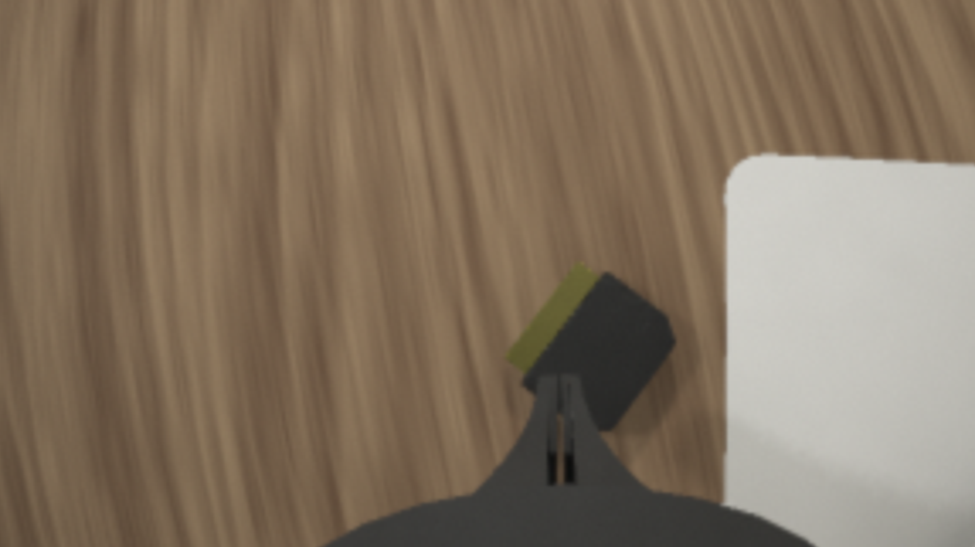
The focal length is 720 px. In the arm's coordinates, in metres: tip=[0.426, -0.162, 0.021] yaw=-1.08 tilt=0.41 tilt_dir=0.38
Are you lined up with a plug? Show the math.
Plug: at (596, 344)
Spot straight below the gripper: (554, 398)
Error right in the picture ≈ 0.011 m
Error up in the picture ≈ 0.014 m
Picture right, in the arm's axes = (cos(yaw), sin(yaw)) = (cos(-1.08), sin(-1.08)) = (0.471, -0.882)
Picture up, in the arm's axes = (-sin(yaw), cos(yaw)) = (0.882, 0.471)
Move = error right × picture right + error up × picture up = 0.011 × (0.471, -0.882) + 0.014 × (0.882, 0.471) = (0.018, -0.003) m
Goal = tip + move = (0.426, -0.162) + (0.018, -0.003) = (0.444, -0.165) m
Length of the move = √(0.018² + (-0.003)²) = 0.018 m
Lined up (within 0.02 m)? 0.018 < 0.02, so yes
